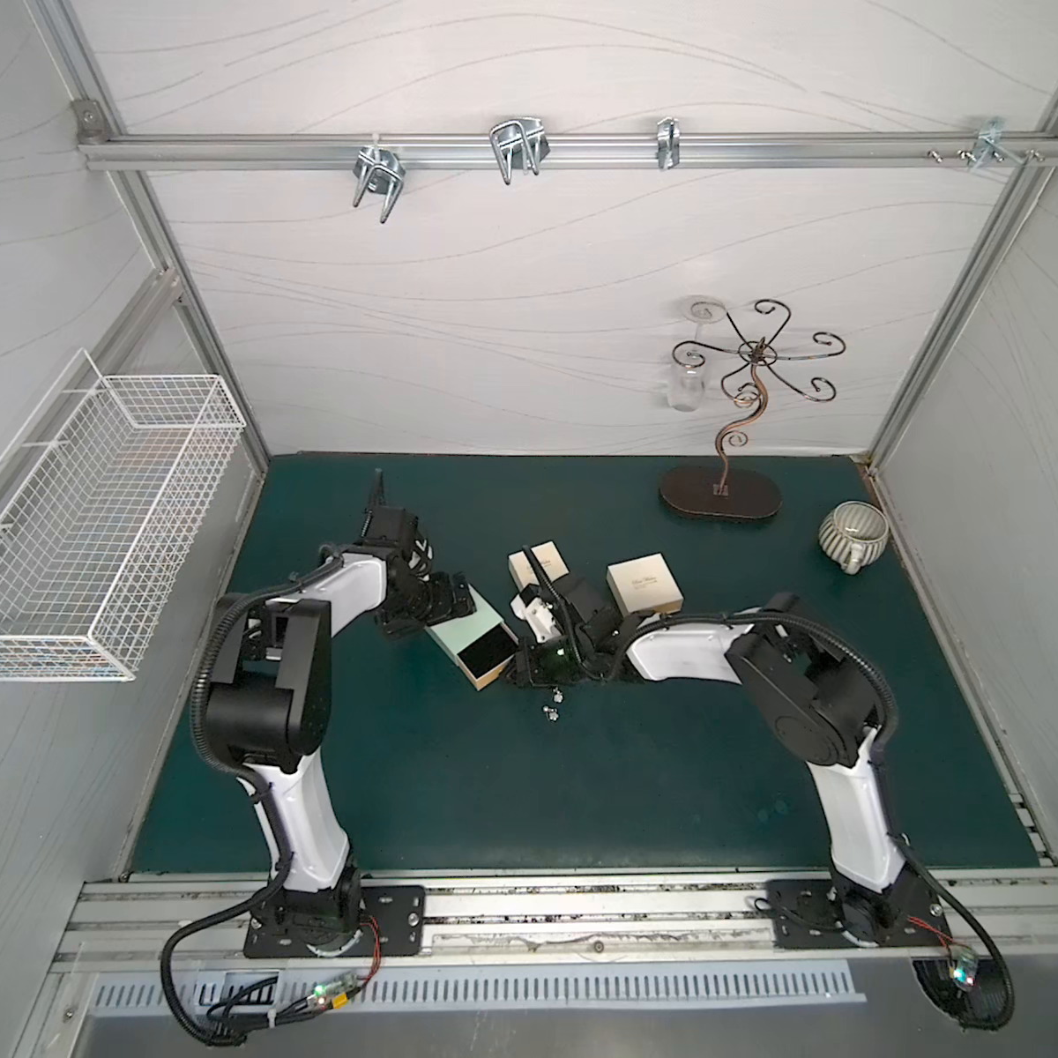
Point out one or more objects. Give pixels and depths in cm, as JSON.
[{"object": "aluminium base rail", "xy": [687, 914], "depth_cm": 76.8}, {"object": "white wire basket", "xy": [135, 472], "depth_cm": 77.2}, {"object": "black metal jewelry stand", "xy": [749, 495], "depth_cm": 117.3}, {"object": "grey ribbed ceramic ornament", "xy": [856, 532], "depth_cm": 110.9}, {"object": "clear glass on stand", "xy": [687, 373], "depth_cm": 105.4}]
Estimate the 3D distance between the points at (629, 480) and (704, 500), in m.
0.138
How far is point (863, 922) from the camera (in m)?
0.662
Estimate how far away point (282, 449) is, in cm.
125.1
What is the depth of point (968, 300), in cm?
99.4
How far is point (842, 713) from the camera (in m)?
0.541
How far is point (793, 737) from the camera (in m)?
0.554
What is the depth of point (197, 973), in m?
0.714
